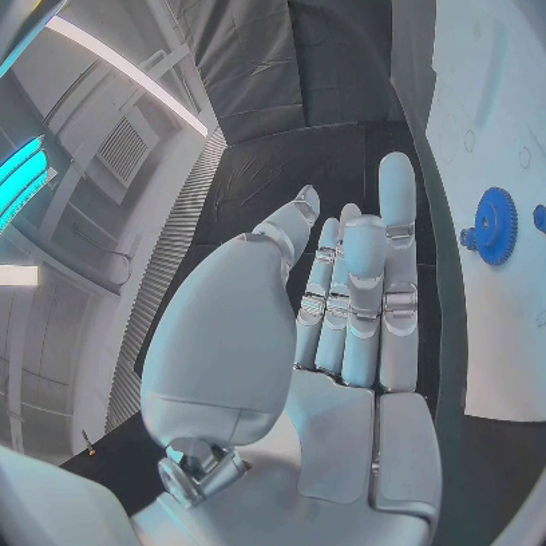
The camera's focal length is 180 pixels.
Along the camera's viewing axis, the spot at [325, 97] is 78cm out.
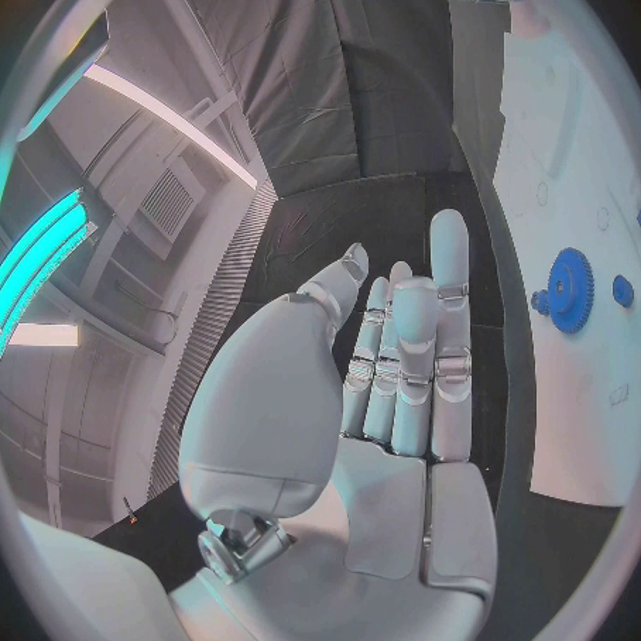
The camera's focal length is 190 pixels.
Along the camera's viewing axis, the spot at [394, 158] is 82cm out.
